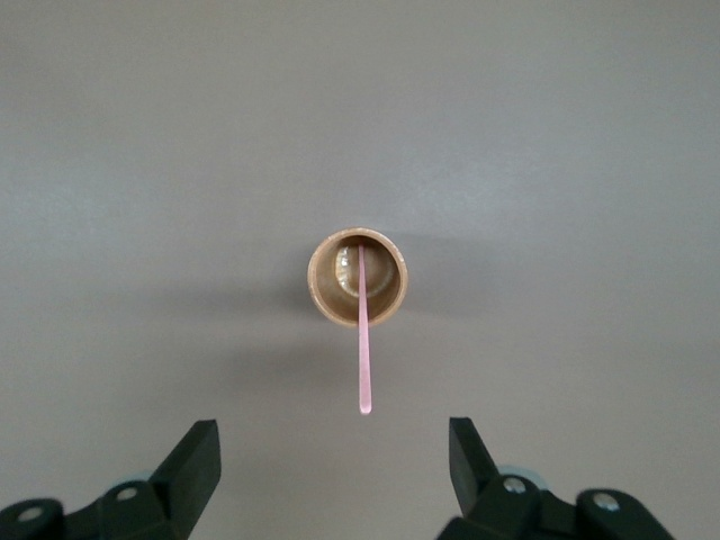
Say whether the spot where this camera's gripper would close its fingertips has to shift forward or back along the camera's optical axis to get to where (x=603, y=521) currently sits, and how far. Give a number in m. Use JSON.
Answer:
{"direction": "back", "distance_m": 0.072}

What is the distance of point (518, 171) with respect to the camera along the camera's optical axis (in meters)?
0.46

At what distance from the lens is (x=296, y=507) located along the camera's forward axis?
1.676 feet

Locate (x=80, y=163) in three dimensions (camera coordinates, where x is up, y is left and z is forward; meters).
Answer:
(0.122, 0.318, 0.486)

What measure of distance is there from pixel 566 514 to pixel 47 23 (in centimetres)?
63.3

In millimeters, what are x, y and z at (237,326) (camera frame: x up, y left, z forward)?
(-62, 142, 494)

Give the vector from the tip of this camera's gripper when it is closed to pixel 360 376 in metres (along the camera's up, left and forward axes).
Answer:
(-0.016, -0.009, 0.152)

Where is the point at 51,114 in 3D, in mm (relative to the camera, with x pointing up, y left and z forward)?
(176, 349, 482)

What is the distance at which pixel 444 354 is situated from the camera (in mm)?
483

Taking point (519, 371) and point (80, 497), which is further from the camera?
point (80, 497)

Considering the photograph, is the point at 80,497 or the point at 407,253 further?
the point at 80,497

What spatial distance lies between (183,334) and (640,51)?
577 millimetres

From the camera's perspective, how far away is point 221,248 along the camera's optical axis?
0.49m

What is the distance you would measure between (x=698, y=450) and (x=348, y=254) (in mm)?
443

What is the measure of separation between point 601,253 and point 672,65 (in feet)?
0.66

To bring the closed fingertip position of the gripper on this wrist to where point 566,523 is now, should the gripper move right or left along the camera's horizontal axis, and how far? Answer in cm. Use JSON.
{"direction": "right", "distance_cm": 5.8}

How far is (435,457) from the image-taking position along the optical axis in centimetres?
49.5

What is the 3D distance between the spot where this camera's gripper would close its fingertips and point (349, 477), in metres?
0.38

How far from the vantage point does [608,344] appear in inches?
18.57

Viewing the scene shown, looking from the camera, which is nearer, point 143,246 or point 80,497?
point 143,246

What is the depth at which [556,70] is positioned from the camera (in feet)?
1.47

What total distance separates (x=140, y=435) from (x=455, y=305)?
1.312 ft

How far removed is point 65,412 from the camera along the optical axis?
1.690ft

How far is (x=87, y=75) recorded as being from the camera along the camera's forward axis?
1.562 ft

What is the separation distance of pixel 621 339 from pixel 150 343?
52.9 cm
